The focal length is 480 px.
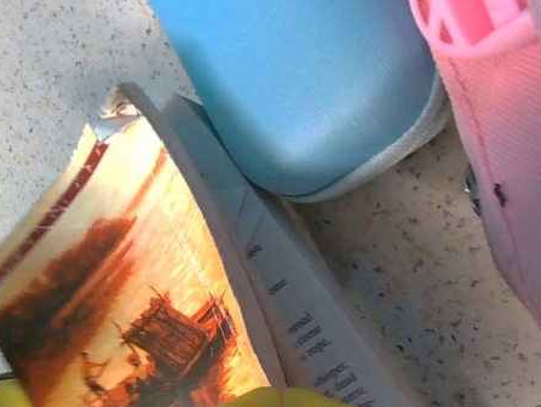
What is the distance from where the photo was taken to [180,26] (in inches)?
5.29

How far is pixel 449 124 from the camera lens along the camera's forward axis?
0.434 ft

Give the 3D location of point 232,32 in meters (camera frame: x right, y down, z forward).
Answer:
(-0.009, -0.043, 0.123)

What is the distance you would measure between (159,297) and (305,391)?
0.180 feet

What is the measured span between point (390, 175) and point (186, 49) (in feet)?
0.229

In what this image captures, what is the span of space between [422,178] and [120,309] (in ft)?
0.312

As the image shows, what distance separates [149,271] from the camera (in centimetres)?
12.6

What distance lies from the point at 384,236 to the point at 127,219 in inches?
3.08

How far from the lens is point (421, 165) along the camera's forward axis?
0.457 feet

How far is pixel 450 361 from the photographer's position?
0.141 metres

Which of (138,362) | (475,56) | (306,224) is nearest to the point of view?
(475,56)

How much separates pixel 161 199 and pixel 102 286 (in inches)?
1.37

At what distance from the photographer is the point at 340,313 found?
0.119 metres

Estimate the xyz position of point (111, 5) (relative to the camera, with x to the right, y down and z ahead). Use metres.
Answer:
(-0.072, -0.090, 0.223)

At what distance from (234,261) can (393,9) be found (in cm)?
6.5

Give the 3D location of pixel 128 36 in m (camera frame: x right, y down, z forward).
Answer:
(-0.063, -0.074, 0.218)

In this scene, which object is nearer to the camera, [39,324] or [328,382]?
[328,382]

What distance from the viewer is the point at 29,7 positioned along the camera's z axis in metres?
0.271

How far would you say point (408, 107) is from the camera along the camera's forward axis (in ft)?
0.331

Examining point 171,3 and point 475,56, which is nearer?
point 475,56

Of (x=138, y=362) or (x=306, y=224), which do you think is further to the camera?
(x=306, y=224)

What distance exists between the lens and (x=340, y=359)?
4.59 inches

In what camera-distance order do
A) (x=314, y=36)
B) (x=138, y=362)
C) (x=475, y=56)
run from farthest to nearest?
(x=138, y=362)
(x=314, y=36)
(x=475, y=56)
